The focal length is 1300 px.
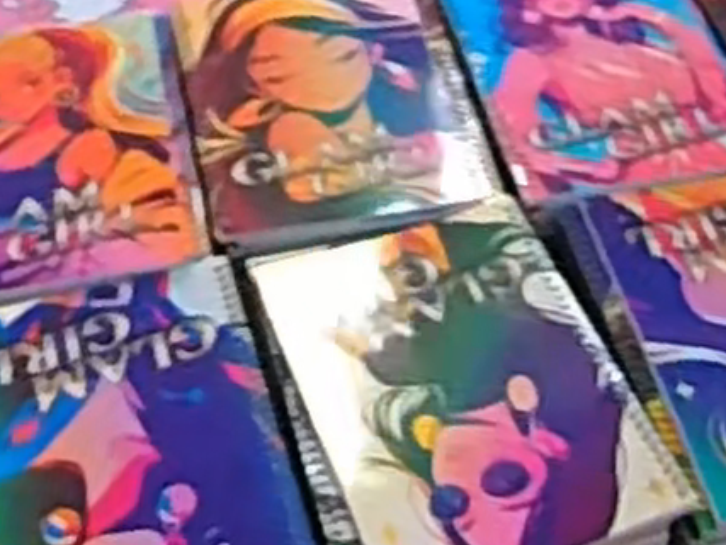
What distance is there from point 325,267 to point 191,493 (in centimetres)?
14.2

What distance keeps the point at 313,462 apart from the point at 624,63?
324 mm

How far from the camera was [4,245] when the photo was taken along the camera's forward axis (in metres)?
0.681

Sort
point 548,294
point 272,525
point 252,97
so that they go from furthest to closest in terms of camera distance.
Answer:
point 252,97 > point 548,294 > point 272,525

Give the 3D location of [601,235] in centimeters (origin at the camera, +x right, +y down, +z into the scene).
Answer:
(12.7, -2.0, 69.1)

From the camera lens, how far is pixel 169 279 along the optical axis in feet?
2.200

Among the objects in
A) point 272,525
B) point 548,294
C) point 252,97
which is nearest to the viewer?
point 272,525

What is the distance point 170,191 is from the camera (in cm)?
70.6

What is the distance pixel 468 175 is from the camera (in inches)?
28.11

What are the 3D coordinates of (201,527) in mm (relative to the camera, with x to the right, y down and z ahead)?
(-72, 113, 585)

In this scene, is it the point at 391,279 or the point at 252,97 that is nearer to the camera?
the point at 391,279

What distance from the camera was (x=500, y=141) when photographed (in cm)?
73.4

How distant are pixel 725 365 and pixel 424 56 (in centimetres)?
26.0

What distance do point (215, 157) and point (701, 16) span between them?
1.039 ft

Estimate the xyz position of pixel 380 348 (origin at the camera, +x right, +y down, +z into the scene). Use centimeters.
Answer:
(0.8, 3.8, 64.5)

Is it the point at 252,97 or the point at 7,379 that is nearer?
the point at 7,379

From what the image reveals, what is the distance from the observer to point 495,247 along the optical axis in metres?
0.682

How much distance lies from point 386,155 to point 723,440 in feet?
0.787

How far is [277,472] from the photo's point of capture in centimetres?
60.1

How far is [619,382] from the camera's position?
62.7cm

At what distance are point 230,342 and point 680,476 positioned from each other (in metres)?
0.225

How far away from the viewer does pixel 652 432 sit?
0.612 metres

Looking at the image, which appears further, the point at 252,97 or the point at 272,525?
the point at 252,97
